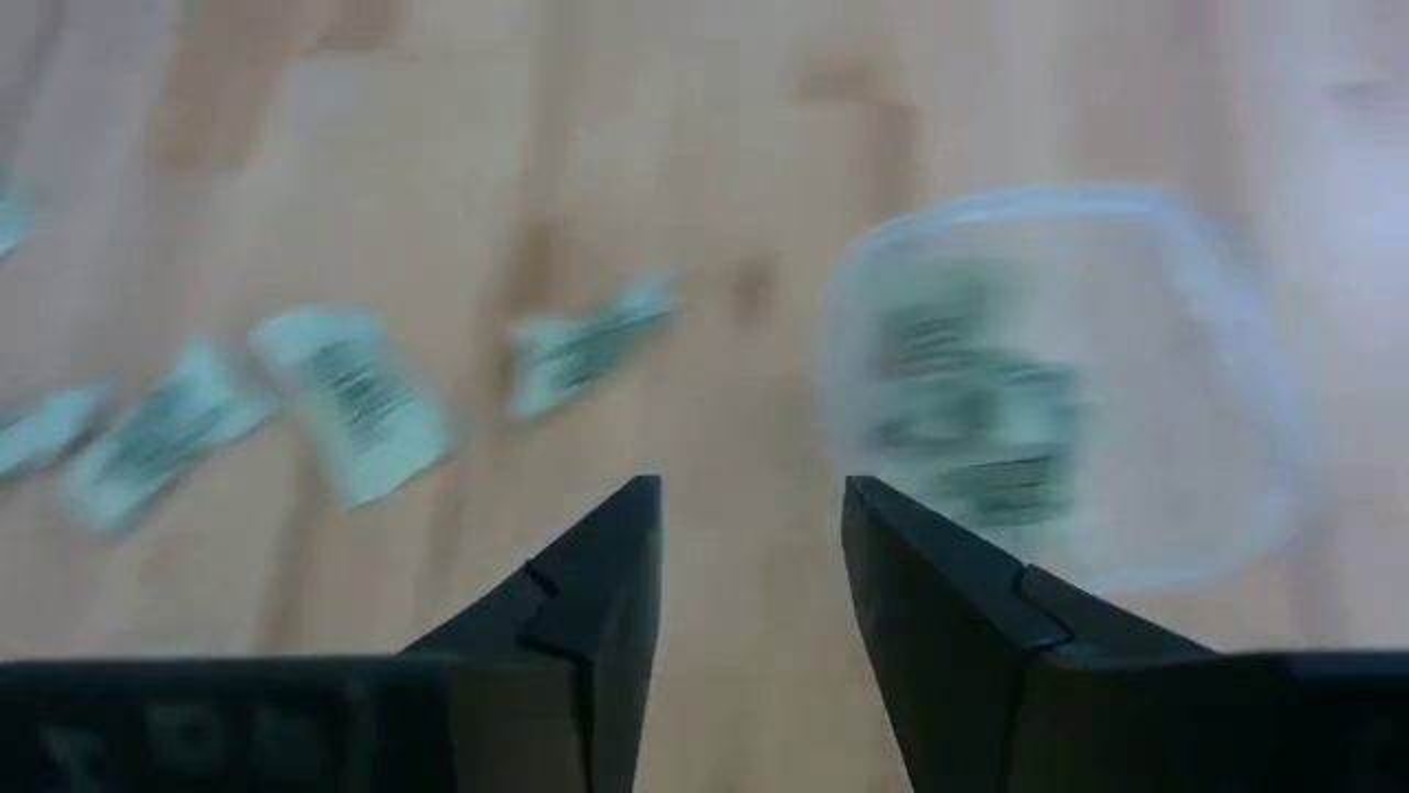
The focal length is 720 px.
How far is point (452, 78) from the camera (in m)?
0.243
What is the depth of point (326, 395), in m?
0.200
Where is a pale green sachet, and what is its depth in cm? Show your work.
Pixel: (368, 408)
Edges: (308, 306), (407, 480)
Span in the image = sqrt((407 - 308)^2 + (480 - 306)^2) = 200 px
True span: about 5.9 cm
Distance from the camera = focal length * true span / span in the image = 720 * 5.9 / 200 = 21.2 cm
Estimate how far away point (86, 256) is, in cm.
22.8
